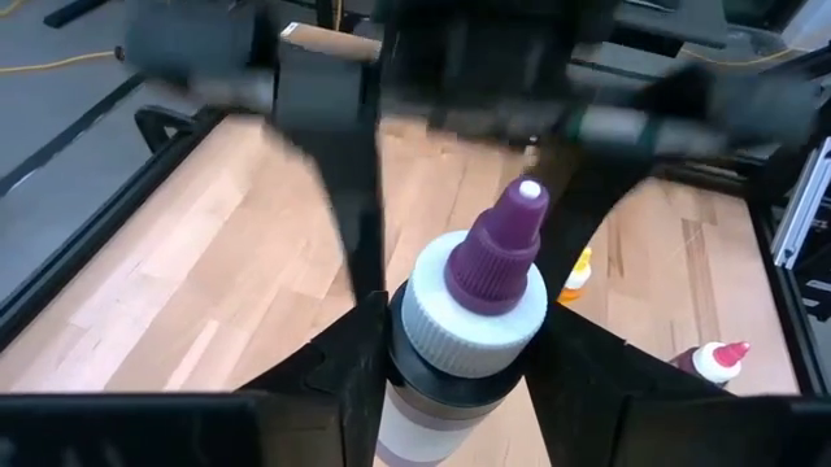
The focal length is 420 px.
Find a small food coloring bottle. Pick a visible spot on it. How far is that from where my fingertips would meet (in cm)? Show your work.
Where the fingertips would meet: at (458, 311), depth ≈ 11.0 cm
Small food coloring bottle: at (470, 292), depth ≈ 7.8 cm
Ahead = object depth − fingertip depth = 7.8 − 11.0 = -3.2 cm
Right of the fingertips ≈ -0.1 cm
Down from the fingertips ≈ -0.9 cm
Total distance = √(ahead² + right² + down²) = √((-3.2)² + (-0.1)² + (-0.9)²) = 3.3 cm
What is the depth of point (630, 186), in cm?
12.0
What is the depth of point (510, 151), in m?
0.581
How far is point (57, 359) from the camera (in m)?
0.360
